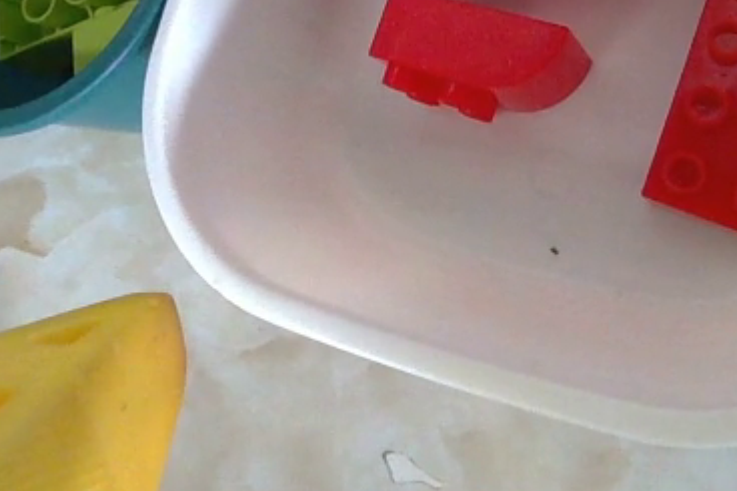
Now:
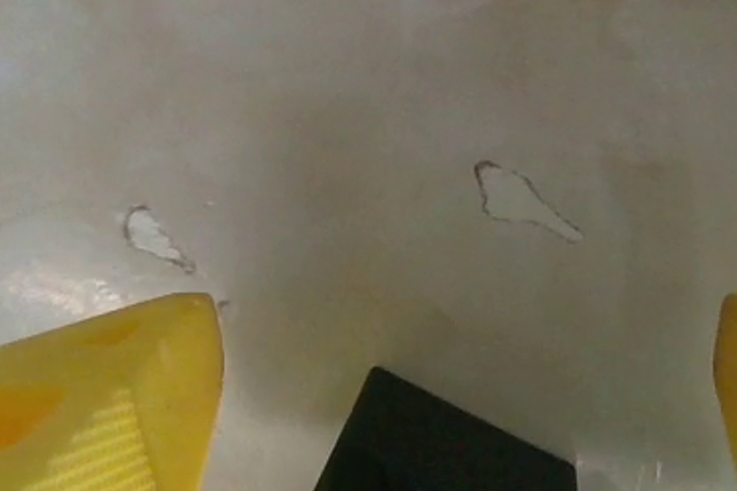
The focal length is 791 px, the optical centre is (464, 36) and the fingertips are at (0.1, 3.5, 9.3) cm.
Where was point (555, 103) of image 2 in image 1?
[414, 409]
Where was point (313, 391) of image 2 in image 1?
out of view
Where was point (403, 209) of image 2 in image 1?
[352, 487]
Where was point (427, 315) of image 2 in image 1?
out of view
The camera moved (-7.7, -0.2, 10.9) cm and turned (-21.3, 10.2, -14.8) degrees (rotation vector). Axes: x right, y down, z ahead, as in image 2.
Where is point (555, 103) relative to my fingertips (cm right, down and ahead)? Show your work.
Match in image 1: (414, 409)
Lens distortion: small
Without the rotation = (414, 409) rotated by (21.3, -10.2, 14.8) degrees = (228, 59)
Disparity in x = 228 − 555 = -327 px
Pixels from centre = 228 − 464 = -236 px
Depth = (focal length × move right − pixels from centre × move ahead) ÷ disparity = (791 × (-7.7) − (-236) × 10.9) ÷ (-327) = (-6090.7 − (-2572.4)) ÷ (-327) = -3518.3 ÷ (-327) = 10.8 cm
Right of the camera = (x − centre x) × depth ÷ focal length = (555 − 464) × 10.8 ÷ 791 = 1.2 cm
Down from the camera = (y − centre y) × depth ÷ focal length = (103 − 36) × 10.8 ÷ 791 = 0.9 cm
Offset = (right, down, depth) − fingertips = (1.2, 0.9, 10.8) − (0.1, 3.5, 9.3) = (1.1, -2.6, 1.5) cm
Between the fingers? no
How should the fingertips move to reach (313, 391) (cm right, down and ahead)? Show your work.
Match in image 1: out of view, so can't triangulate
Depth by eye ≈ 11.1 cm
Right of the camera = (x − centre x) × depth ÷ focal length = (313 − 464) × 11.1 ÷ 791 = -2.1 cm
Down from the camera = (y − centre y) × depth ÷ focal length = (391 − 36) × 11.1 ÷ 791 = 5.0 cm
Offset = (right, down, depth) − fingertips = (-2.1, 5.0, 11.1) − (0.1, 3.5, 9.3) = (-2.2, 1.5, 1.8) cm
Between the fingers? no
